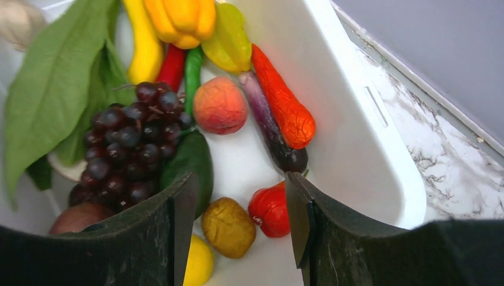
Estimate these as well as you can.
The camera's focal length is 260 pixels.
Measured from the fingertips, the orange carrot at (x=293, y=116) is 14.3 cm away.
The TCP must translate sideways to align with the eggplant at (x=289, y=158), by 5.1 cm right.
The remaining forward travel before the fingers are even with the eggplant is 10.2 cm.
